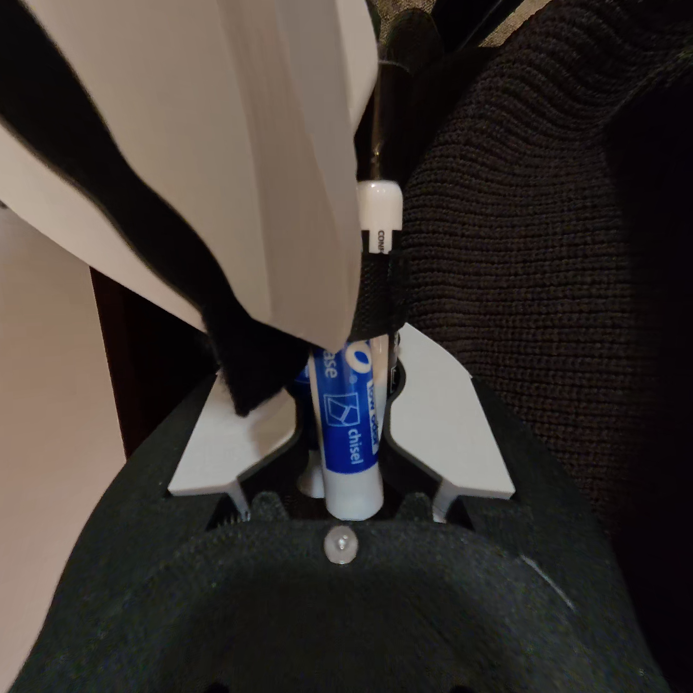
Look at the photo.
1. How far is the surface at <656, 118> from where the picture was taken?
10.7 centimetres
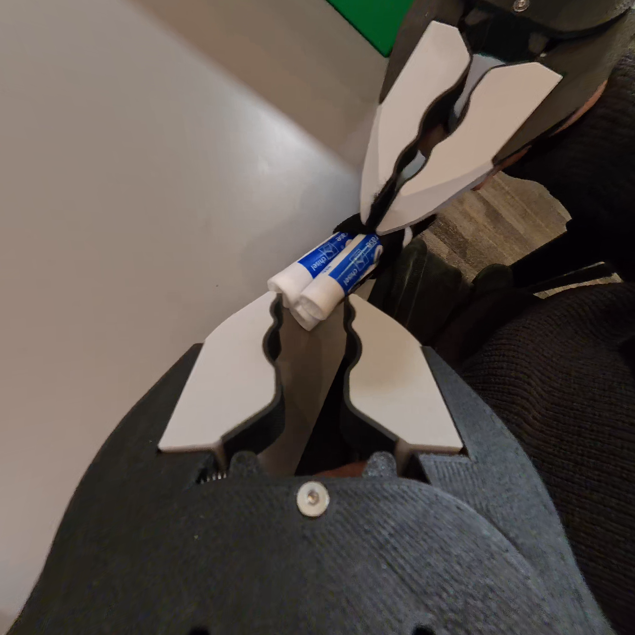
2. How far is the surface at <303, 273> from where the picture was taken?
13.6 centimetres
